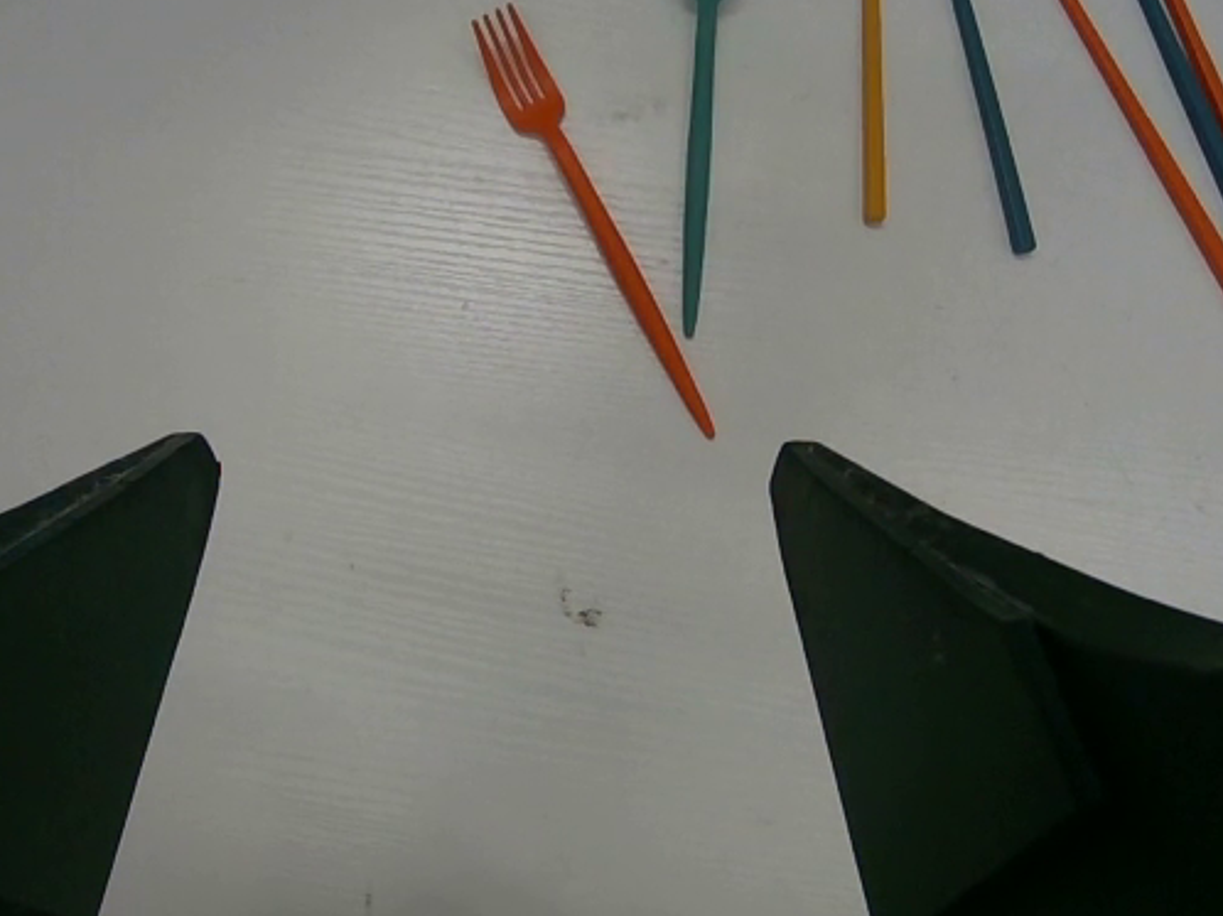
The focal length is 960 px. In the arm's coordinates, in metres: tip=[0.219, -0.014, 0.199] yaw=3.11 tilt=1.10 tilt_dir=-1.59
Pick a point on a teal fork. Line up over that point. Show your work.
Teal fork: pixel (701, 114)
Spot straight below the gripper: (521, 517)
Gap right in the picture: about 0.066 m
Gap up in the picture: about 0.150 m
Picture right, in the arm's axes = (cos(yaw), sin(yaw)) = (cos(3.11), sin(3.11)) = (-1.000, 0.032)
Picture up, in the arm's axes = (-sin(yaw), cos(yaw)) = (-0.032, -1.000)
Move = gap right * picture right + gap up * picture up = 0.066 * (-1.000, 0.032) + 0.150 * (-0.032, -1.000) = (-0.071, -0.148) m
Target = tip + move = (0.219, -0.014) + (-0.071, -0.148) = (0.148, -0.162) m
Length of the move = sqrt((-0.071)^2 + (-0.148)^2) = 0.164 m
Lined up already (within 0.02 m)? 0.164 >= 0.02, so no
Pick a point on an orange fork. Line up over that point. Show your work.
Orange fork: pixel (585, 209)
Spot straight below the gripper: (521, 517)
Gap right in the picture: about 0.023 m
Gap up in the picture: about 0.111 m
Picture right, in the arm's axes = (cos(yaw), sin(yaw)) = (cos(3.11), sin(3.11)) = (-1.000, 0.032)
Picture up, in the arm's axes = (-sin(yaw), cos(yaw)) = (-0.032, -1.000)
Move = gap right * picture right + gap up * picture up = 0.023 * (-1.000, 0.032) + 0.111 * (-0.032, -1.000) = (-0.027, -0.110) m
Target = tip + move = (0.219, -0.014) + (-0.027, -0.110) = (0.192, -0.124) m
Length of the move = sqrt((-0.027)^2 + (-0.110)^2) = 0.113 m
Lined up already (within 0.02 m)? 0.113 >= 0.02, so no
